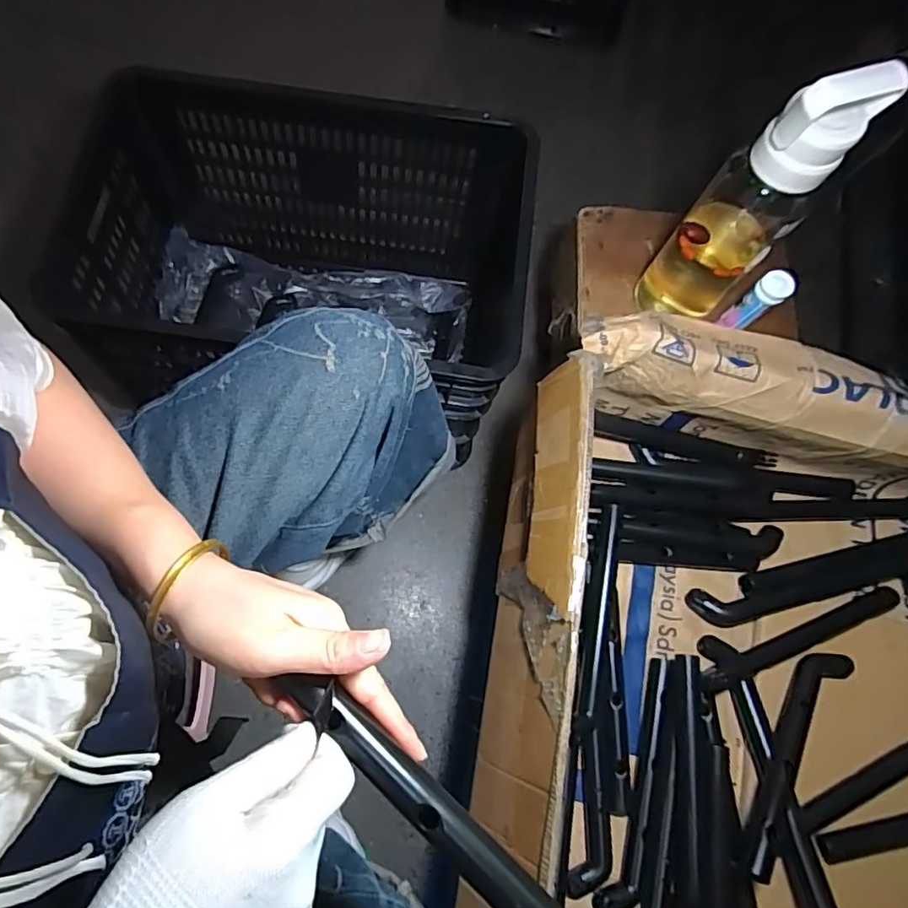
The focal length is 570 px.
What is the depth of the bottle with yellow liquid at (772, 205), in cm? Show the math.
Endpoints: (869, 64), (661, 312)
True size ≈ 32.6 cm
Apparent size = √((869 - 661)² + (312 - 64)²) = 324 px
Depth = focal length × true size / apparent size = 570 × 32.6 / 324 = 57.4 cm
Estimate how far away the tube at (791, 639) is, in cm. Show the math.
Endpoints: (705, 678), (893, 590)
True size ≈ 21.5 cm
Apparent size = √((893 - 705)² + (678 - 590)²) = 208 px
Depth = focal length × true size / apparent size = 570 × 21.5 / 208 = 58.9 cm
